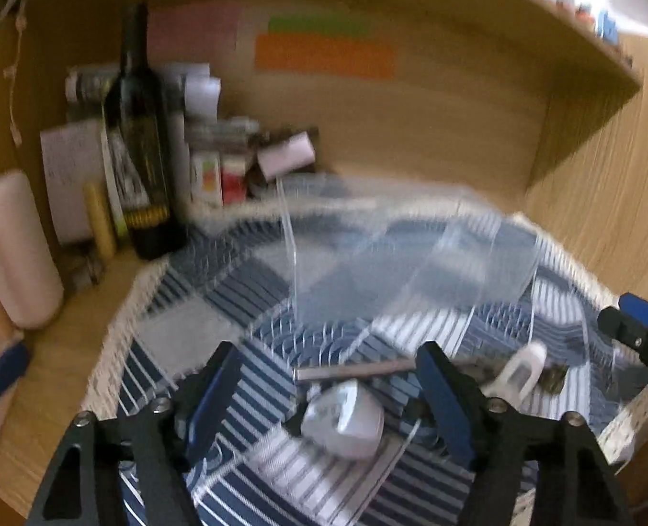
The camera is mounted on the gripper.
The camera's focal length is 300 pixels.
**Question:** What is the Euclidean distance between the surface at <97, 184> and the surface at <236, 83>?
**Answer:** 0.239 m

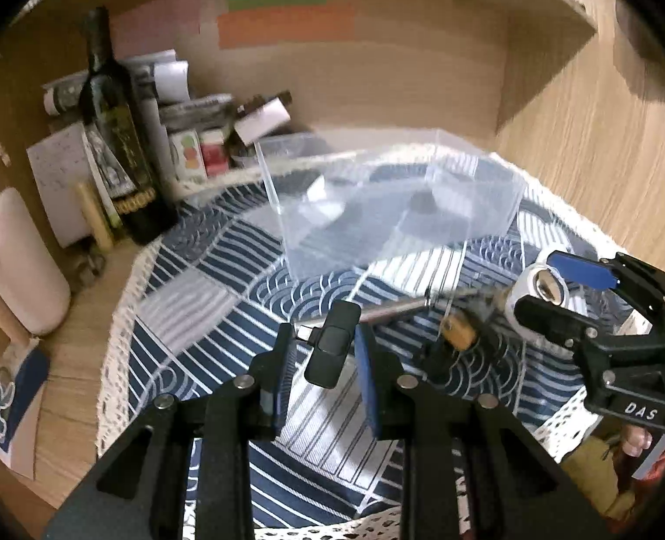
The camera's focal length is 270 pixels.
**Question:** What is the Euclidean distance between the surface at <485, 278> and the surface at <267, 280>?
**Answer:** 0.195 m

